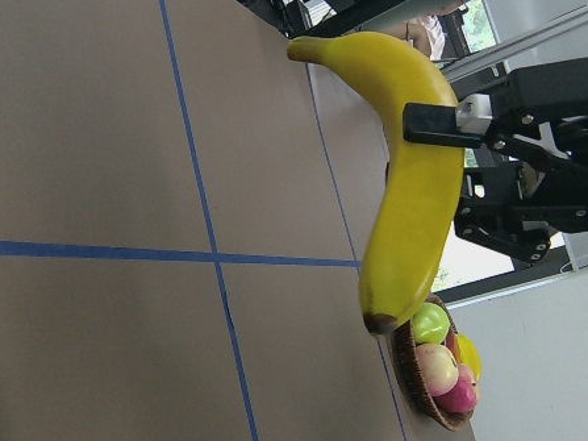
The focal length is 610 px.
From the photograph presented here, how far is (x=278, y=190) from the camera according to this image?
81.7cm

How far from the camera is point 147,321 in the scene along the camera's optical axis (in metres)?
0.513

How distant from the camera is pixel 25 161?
448 millimetres

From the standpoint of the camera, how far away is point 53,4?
0.529m

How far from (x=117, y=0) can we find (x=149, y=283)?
29.9cm

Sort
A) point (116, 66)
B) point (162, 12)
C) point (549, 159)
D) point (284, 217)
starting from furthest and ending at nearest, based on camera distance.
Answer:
point (284, 217) > point (162, 12) > point (116, 66) > point (549, 159)

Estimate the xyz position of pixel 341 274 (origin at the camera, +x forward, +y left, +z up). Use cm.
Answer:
(92.0, -7.1, -8.1)

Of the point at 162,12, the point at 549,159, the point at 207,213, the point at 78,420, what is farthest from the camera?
the point at 162,12

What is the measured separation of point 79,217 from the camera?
1.572 feet

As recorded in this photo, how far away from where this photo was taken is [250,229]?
2.357ft

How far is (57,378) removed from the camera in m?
0.416

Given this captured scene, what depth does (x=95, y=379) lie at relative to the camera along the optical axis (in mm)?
445

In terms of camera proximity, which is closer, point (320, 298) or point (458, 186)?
point (458, 186)

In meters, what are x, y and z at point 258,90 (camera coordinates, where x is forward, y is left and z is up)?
(0.861, 0.050, 0.185)

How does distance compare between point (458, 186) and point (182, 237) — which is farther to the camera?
point (182, 237)

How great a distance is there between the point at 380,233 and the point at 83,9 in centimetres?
39.9

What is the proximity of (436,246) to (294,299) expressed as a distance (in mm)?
455

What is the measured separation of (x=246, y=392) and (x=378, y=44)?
1.244 ft

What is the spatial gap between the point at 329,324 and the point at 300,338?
0.308 ft

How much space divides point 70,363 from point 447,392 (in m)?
0.751

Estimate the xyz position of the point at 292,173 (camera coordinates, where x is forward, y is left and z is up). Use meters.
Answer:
(0.878, 0.002, 0.068)

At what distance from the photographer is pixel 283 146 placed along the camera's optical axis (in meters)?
0.875

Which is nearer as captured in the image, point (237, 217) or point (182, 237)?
point (182, 237)
